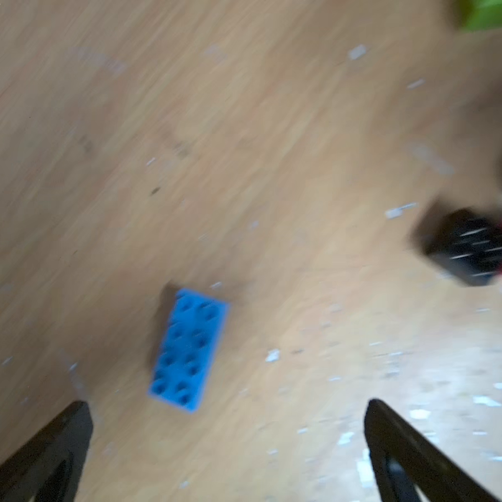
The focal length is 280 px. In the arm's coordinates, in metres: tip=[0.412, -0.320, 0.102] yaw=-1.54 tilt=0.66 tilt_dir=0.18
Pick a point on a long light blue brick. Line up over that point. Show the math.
Long light blue brick: pixel (189, 349)
Spot straight below the gripper: (237, 363)
Gap right in the image ≈ -0.027 m
Gap up in the image ≈ 0.011 m
Image right, in the arm's axes = (cos(yaw), sin(yaw)) = (cos(-1.54), sin(-1.54)) = (0.031, -1.000)
Image up, in the arm's axes = (-sin(yaw), cos(yaw)) = (1.000, 0.031)
Move = gap right × image right + gap up × image up = -0.027 × (0.031, -1.000) + 0.011 × (1.000, 0.031) = (0.010, 0.027) m
Goal = tip + move = (0.412, -0.320) + (0.010, 0.027) = (0.422, -0.293) m
Distance to move = √(0.010² + 0.027²) = 0.029 m
Lined up before the move (within 0.02 m)? 0.029 ≥ 0.02, so no
